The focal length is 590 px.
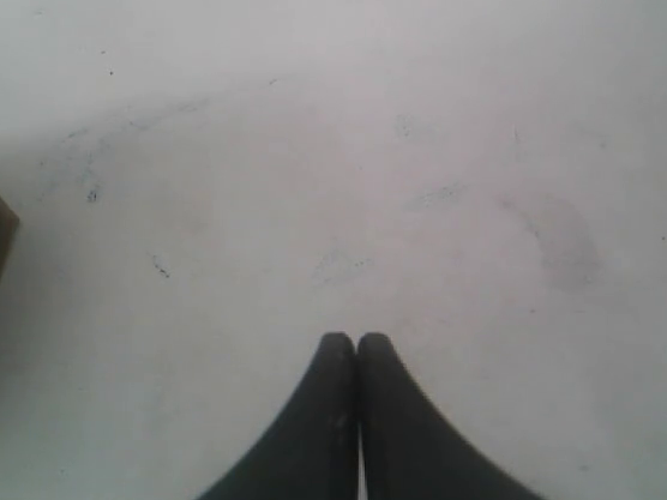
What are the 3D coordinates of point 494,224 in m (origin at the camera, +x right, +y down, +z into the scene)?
(0.083, -0.013, 0.302)

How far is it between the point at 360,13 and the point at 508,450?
291mm

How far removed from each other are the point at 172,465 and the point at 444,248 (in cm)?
16.0

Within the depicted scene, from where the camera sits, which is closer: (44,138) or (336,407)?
(336,407)

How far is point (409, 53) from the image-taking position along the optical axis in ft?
1.222

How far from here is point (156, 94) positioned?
1.238 ft

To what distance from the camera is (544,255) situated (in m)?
0.291

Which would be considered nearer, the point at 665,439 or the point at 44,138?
the point at 665,439

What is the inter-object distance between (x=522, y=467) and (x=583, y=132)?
185 millimetres

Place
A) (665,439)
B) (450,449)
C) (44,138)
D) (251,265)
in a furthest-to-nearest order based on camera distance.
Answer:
(44,138) > (251,265) > (665,439) > (450,449)

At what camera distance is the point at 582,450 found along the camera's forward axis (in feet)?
0.806

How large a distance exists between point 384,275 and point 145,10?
277 mm

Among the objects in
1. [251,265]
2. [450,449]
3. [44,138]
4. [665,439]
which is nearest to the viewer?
[450,449]

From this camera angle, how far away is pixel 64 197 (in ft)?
1.121

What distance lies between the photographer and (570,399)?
25.6 cm

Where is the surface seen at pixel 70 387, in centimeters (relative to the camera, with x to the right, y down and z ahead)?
(-12.2, 6.4, 28.3)

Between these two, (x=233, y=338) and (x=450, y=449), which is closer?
(x=450, y=449)

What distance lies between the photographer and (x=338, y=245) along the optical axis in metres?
0.306

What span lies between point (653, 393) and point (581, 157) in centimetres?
12.8

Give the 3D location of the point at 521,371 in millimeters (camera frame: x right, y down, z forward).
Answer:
(83, 53, 264)

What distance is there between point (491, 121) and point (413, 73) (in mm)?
60

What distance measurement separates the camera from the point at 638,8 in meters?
0.372

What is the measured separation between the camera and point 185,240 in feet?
1.043
